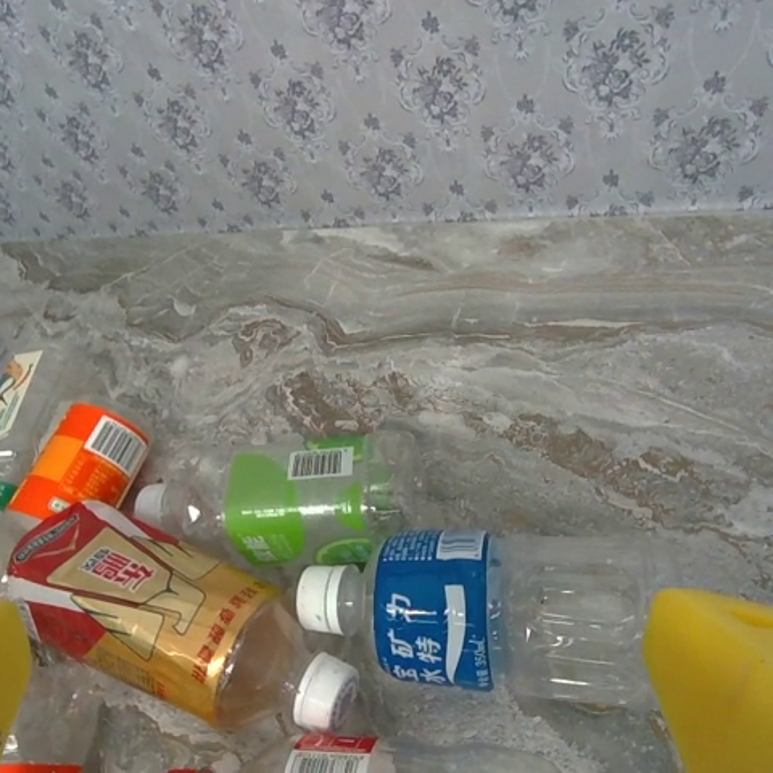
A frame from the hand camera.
Is it wrong to say the white cap @ [329, 688] isn't to the left of the blue-labelled bottle @ [475, 611]? Answer: yes
In the camera image, which way should you move to go from the white cap @ [329, 688] toward the blue-labelled bottle @ [475, 611], left or right? Answer: right
